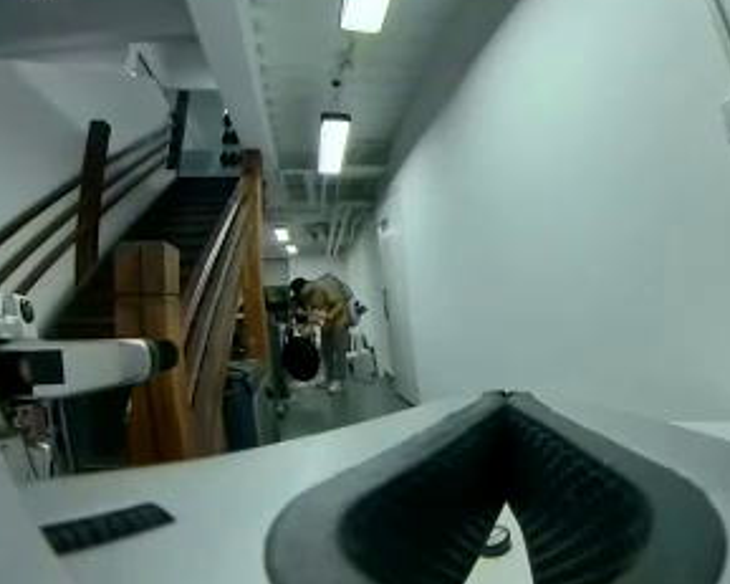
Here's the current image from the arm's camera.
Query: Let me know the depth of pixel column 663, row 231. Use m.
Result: 0.68
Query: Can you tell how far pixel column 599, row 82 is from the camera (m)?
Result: 0.80
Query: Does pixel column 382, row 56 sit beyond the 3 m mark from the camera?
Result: No.
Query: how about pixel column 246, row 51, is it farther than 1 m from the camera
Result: Yes.
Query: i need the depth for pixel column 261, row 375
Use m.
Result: 2.82
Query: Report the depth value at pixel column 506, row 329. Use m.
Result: 1.60
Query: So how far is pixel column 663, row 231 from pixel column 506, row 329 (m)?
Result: 0.97
